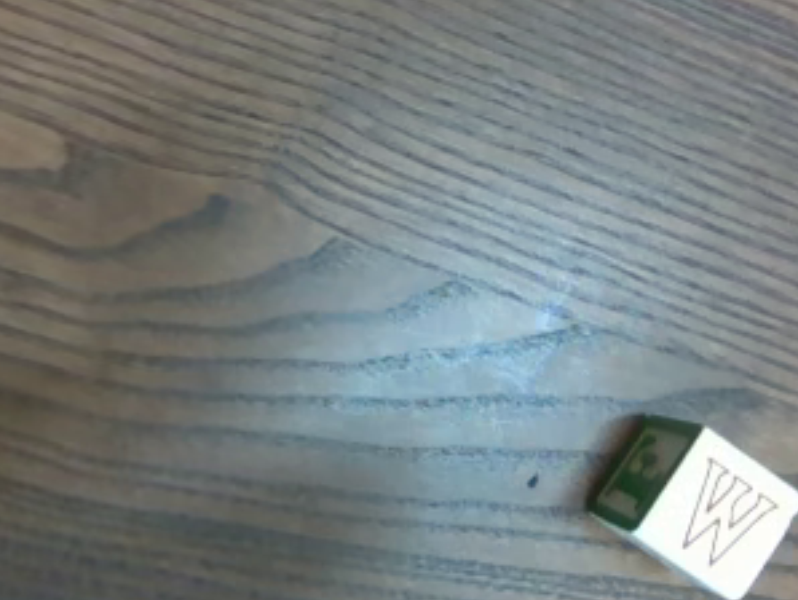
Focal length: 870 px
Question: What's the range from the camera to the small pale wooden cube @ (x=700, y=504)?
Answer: Around 195 millimeters

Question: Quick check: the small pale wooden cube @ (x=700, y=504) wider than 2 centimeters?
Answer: Yes

